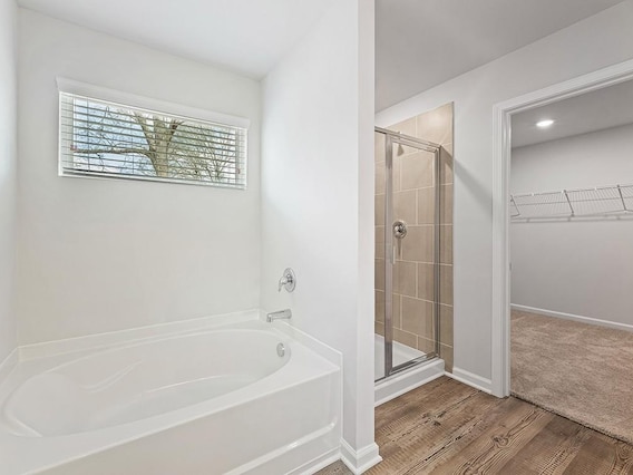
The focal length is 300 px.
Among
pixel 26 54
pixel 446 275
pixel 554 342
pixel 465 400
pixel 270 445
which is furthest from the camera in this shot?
pixel 554 342

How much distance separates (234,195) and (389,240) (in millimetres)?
1252

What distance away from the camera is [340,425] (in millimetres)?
1577

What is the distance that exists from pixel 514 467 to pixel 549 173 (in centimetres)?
412

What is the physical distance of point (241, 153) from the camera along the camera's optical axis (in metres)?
2.40

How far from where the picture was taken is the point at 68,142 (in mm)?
1742

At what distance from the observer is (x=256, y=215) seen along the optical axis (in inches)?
96.7

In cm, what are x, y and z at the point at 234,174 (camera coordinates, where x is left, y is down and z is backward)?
(67, -51, -238)

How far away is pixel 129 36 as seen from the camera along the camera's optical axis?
1860 millimetres

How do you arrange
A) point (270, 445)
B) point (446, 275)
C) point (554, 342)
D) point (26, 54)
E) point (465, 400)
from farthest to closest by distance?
point (554, 342), point (446, 275), point (465, 400), point (26, 54), point (270, 445)

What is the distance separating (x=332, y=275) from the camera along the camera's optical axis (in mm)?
1661

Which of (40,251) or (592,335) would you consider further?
(592,335)

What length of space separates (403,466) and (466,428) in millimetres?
543

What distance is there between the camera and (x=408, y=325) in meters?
2.63

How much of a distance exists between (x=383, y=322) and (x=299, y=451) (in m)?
1.10

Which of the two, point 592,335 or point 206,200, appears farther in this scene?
point 592,335

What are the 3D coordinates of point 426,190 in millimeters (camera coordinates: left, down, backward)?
(-922, -402, -2574)

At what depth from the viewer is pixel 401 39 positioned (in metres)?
2.00

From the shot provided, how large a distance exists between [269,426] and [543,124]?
14.0ft

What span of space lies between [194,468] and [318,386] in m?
0.63

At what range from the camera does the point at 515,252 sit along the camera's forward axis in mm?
4644

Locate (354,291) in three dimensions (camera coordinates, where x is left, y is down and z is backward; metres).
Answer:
(-0.19, 0.27, -1.51)

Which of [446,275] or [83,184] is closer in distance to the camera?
[83,184]
